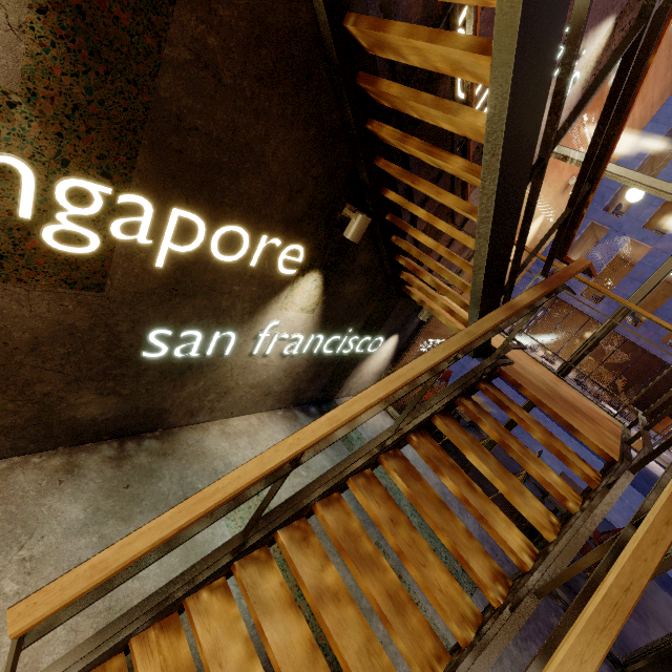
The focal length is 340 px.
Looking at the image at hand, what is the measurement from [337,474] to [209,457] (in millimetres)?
1866

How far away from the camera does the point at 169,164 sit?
79.8 inches

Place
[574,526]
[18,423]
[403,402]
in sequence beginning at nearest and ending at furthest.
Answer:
[574,526], [18,423], [403,402]

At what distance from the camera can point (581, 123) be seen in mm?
4648

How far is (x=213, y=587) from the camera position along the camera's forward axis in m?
2.05

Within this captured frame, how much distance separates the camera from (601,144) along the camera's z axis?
231cm

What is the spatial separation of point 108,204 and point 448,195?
2.12 meters

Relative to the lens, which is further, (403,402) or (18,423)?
(403,402)

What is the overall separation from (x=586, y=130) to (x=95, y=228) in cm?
627

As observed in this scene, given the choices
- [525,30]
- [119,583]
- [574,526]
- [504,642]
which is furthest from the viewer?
[574,526]

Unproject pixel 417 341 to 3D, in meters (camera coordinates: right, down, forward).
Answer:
(1.48, 0.11, 6.12)

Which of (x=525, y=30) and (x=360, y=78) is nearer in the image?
(x=525, y=30)

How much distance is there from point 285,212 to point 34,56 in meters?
1.56

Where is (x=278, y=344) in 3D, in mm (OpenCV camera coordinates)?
(-641, 100, 3764)

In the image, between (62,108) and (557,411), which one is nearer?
(62,108)

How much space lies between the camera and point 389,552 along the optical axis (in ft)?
12.0

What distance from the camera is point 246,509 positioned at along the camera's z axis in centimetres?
326

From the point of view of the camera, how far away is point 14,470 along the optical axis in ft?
8.50

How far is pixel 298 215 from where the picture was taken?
9.26ft

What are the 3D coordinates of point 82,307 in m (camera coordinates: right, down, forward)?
(-1.70, -0.19, 2.25)

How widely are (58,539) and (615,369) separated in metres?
28.8

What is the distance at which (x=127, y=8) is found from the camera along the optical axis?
154 centimetres

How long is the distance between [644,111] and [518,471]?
21.5ft
